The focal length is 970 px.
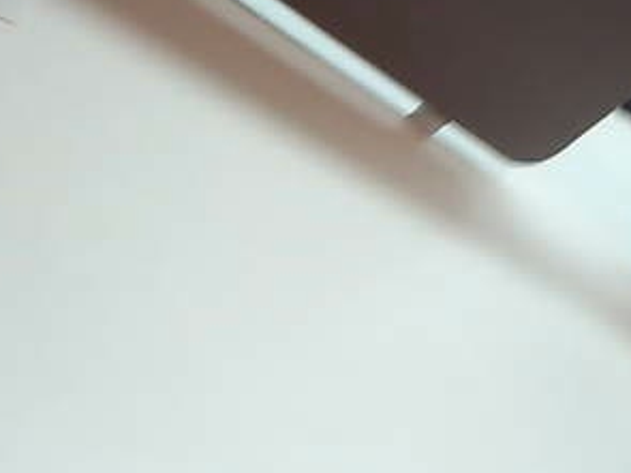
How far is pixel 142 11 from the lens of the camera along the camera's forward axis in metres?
0.544

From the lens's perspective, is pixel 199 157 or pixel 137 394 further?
pixel 199 157

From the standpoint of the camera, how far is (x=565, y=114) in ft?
2.320

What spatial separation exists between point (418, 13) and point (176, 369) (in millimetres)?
334

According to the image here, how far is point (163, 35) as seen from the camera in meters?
0.542

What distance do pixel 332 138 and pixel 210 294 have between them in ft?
0.674

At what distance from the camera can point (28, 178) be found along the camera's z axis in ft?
1.312

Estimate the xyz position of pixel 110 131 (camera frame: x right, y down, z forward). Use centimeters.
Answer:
(-9.3, -4.8, 45.7)

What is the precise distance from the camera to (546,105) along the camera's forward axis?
0.700 m

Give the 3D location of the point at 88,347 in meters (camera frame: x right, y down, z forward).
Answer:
(-0.083, 0.041, 0.365)

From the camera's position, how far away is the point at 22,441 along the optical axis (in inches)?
12.65

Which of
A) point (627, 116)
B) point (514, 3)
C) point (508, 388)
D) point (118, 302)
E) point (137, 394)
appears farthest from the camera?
point (627, 116)

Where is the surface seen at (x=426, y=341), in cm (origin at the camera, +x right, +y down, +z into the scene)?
(6.2, 5.9, 53.6)

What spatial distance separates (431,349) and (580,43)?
10.31 inches

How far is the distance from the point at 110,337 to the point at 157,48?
20.8 cm

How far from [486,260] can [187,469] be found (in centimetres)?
34.8

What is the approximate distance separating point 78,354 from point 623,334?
513 mm

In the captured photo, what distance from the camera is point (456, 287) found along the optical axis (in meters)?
0.601

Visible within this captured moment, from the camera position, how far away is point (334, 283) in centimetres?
50.7

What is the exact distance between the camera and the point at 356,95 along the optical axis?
2.212 ft

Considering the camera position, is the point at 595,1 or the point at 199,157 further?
the point at 595,1

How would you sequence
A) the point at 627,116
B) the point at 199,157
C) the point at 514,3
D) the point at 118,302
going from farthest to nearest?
the point at 627,116
the point at 514,3
the point at 199,157
the point at 118,302

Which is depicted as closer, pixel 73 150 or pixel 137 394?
pixel 137 394
